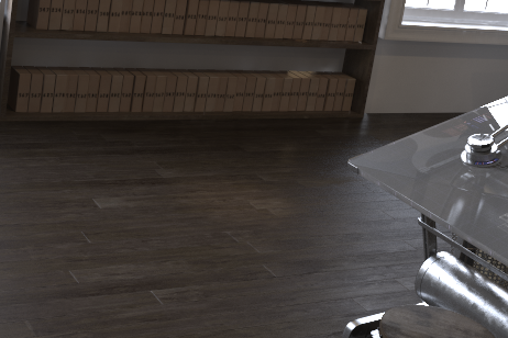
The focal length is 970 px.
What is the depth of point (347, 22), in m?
6.423
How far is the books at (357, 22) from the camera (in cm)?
648.8
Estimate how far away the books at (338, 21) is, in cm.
642.1
